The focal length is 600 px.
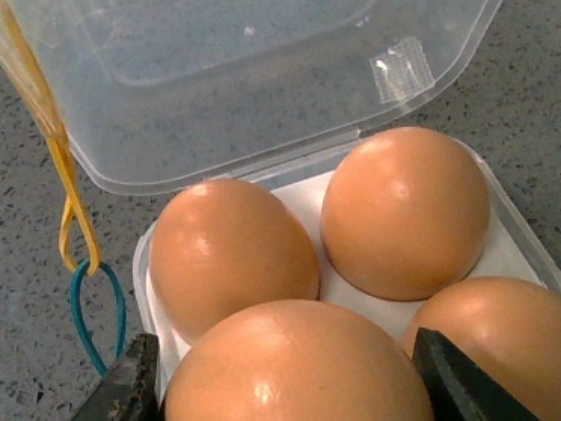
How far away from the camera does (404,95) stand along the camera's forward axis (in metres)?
0.172

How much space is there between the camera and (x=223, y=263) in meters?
0.133

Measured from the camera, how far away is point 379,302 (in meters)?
0.154

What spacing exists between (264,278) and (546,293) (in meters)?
0.058

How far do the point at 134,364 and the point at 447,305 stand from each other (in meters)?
0.067

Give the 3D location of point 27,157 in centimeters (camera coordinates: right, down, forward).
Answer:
(-10.1, -2.1, 23.1)

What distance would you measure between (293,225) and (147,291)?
1.62 inches

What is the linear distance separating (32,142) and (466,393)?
20.3cm

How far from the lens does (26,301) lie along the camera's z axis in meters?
0.195

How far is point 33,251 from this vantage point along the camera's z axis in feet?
0.676

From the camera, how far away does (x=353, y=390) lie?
0.078 m

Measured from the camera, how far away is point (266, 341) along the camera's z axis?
8.3 centimetres

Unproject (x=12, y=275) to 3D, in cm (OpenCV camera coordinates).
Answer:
(-9.3, 2.3, 20.1)

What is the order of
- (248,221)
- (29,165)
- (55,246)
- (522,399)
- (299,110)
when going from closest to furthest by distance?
(522,399) < (248,221) < (299,110) < (55,246) < (29,165)

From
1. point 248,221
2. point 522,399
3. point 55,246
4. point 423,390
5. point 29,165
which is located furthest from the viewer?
point 29,165

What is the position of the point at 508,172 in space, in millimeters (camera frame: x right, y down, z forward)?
(77, -13, 210)

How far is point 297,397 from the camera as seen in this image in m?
0.077

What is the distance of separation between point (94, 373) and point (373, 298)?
3.49 inches

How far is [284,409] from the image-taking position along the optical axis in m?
0.076

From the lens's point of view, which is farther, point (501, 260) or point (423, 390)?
point (501, 260)

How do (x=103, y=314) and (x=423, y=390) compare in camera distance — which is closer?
(x=423, y=390)

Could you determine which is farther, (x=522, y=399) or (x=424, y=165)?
(x=424, y=165)
